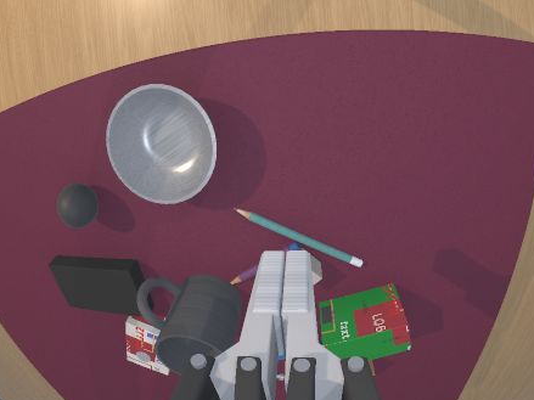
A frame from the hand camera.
- in-plane offset from the gripper axis to the bowl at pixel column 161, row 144 (cm; count right and up as positive): -11, 3
- in-plane offset from the gripper axis to the box at pixel column 100, row 283 (cm; count right and up as positive): -22, -12
- in-plane offset from the gripper axis to the box at pixel column 365, row 324 (cm; use signs: + is right and up): 6, -13
- in-plane offset from the gripper axis to the mug (cm; positive means right and up): -9, -11
- in-plane offset from the gripper axis to the box at pixel column 142, row 342 (cm; use signs: + is right and up): -19, -20
- the pen at pixel column 252, row 270 left/right of gripper: left
